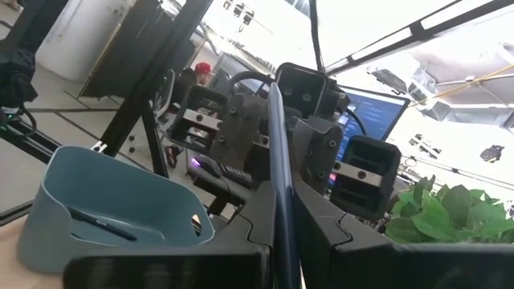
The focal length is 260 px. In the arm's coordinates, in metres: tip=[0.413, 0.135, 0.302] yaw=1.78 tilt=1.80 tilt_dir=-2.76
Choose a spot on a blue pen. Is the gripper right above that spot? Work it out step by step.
Blue pen: pixel (277, 173)
Where the gripper would land: (282, 190)
Offset right in the image ≈ -0.006 m
Offset up in the image ≈ -0.002 m
Image right, in the arm's axes = (cos(yaw), sin(yaw)) = (cos(1.78), sin(1.78)) = (-0.208, 0.978)
Image up, in the arm's axes = (-sin(yaw), cos(yaw)) = (-0.978, -0.208)
Move = offset right × image right + offset up × image up = -0.006 × (-0.208, 0.978) + (-0.002) × (-0.978, -0.208) = (0.003, -0.005) m
New position = tip + move = (0.413, 0.135) + (0.003, -0.005) = (0.416, 0.130) m
Distance to move = √(0.003² + (-0.005)²) = 0.006 m
Lined up (within 0.02 m)? 0.006 < 0.02, so yes
